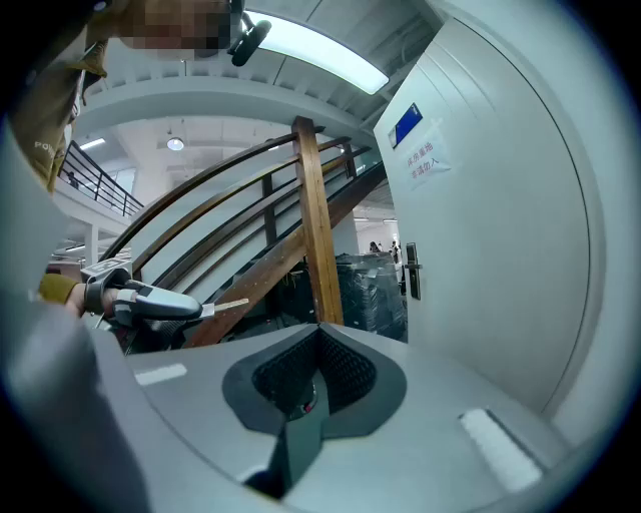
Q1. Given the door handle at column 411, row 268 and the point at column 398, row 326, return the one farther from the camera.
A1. point at column 398, row 326

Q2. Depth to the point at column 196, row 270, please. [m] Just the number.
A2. 1.739

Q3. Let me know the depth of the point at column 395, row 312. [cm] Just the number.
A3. 156.1

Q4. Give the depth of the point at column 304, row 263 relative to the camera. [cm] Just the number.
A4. 167.6

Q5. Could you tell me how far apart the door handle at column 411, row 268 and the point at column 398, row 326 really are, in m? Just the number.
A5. 1.172

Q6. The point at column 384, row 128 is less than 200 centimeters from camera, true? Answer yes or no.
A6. yes

